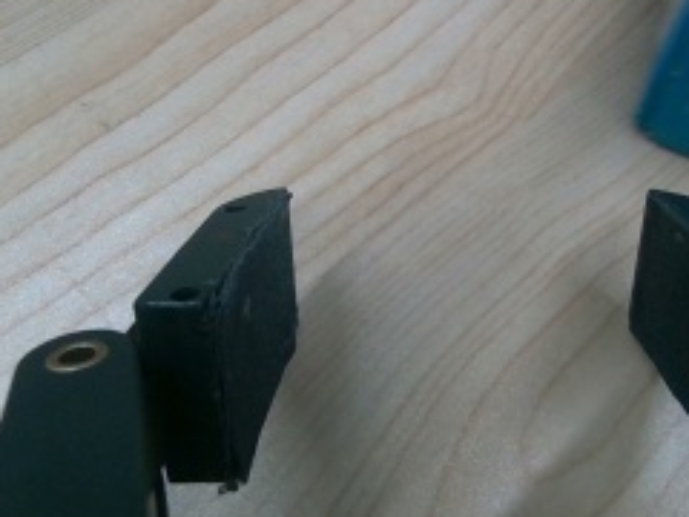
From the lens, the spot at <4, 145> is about 13.1 cm away.
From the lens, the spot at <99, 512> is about 5.1 cm away.
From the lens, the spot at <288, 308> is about 9.7 cm away.
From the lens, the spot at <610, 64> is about 12.6 cm away.
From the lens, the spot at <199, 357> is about 7.0 cm away.
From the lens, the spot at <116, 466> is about 5.5 cm away.
